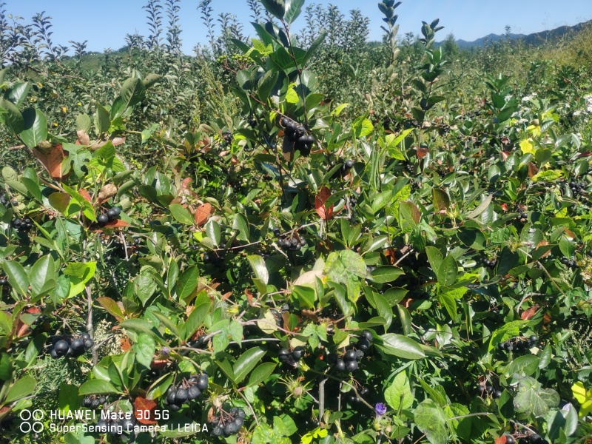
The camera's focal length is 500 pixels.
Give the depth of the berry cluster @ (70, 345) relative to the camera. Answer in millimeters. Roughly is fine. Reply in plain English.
401 mm or so.
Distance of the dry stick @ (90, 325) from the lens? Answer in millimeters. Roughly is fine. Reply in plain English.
420 mm, roughly.
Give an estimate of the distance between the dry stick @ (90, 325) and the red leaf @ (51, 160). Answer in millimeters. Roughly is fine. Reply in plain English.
Roughly 150 mm.
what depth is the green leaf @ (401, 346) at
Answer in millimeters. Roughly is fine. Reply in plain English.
The green leaf @ (401, 346) sits about 393 mm away.
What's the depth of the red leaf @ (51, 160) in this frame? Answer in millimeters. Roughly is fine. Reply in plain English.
Roughly 438 mm from the viewpoint.
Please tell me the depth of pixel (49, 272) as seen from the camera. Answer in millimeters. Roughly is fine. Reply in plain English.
378 mm from the camera.
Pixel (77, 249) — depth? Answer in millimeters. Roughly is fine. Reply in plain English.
Estimated at 460 mm.
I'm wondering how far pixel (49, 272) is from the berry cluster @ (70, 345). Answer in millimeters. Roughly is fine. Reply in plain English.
Just about 66 mm.
